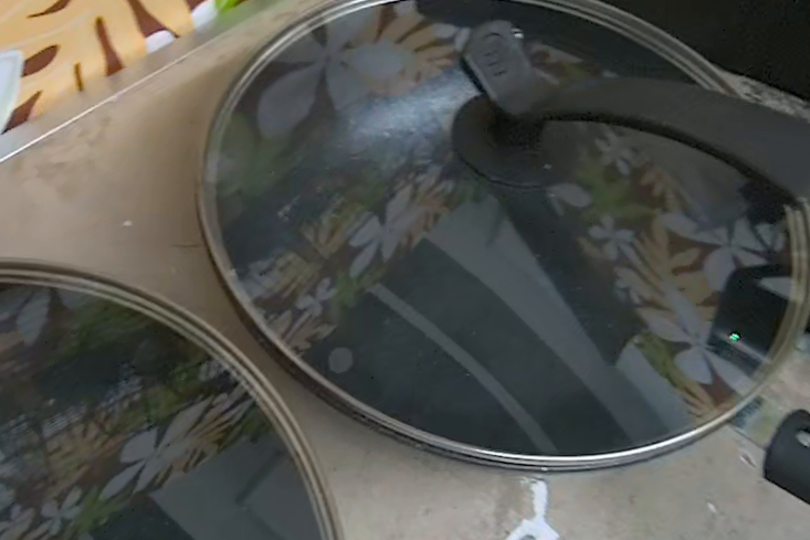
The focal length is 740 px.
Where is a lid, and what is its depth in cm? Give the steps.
Position in the image: (564, 321)
Endpoints: (226, 98), (789, 346)
Apparent size = √((789 - 226)² + (346 - 98)²) = 615 px
Real size ≈ 29.7 cm
Depth = focal length × real size / apparent size = 740 × 29.7 / 615 = 35.7 cm
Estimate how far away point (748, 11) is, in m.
0.533
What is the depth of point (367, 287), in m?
0.337
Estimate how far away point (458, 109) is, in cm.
36.9
